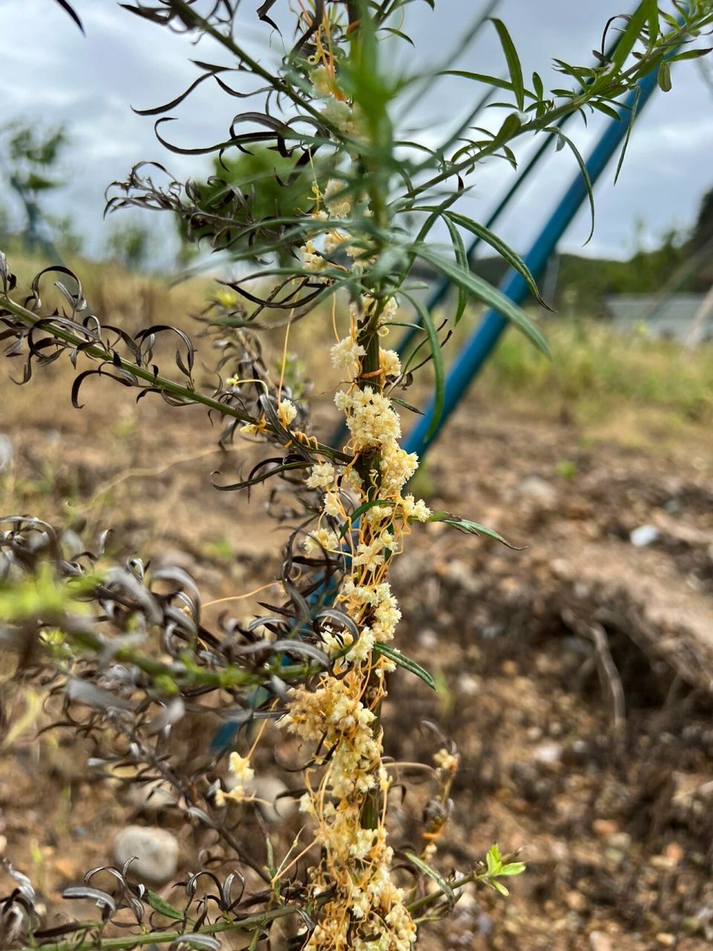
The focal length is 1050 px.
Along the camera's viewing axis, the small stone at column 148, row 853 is 65.1 centimeters out.
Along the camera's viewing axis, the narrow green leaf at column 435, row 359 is 29.6 centimeters out.
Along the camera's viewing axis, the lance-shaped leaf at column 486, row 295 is 28.1 centimeters out.
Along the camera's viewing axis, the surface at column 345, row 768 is 37.8 centimeters out.
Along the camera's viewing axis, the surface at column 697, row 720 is 85.0 centimeters out.
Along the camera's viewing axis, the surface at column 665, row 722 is 84.0 centimeters out.
